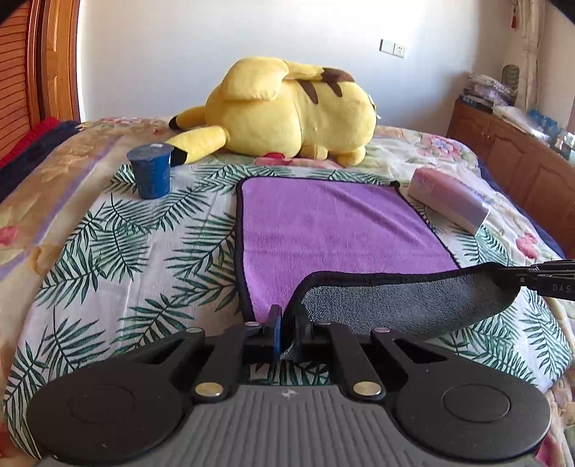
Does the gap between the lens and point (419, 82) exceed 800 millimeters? yes
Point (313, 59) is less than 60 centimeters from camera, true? no
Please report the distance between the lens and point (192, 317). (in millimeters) Approximately 200 millimeters.
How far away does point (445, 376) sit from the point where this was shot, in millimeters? Its depth is about 59 millimeters.
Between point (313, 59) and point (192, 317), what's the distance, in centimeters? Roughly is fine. The distance is about 151 centimeters.
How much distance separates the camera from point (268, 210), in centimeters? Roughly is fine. Estimated at 33 centimeters.
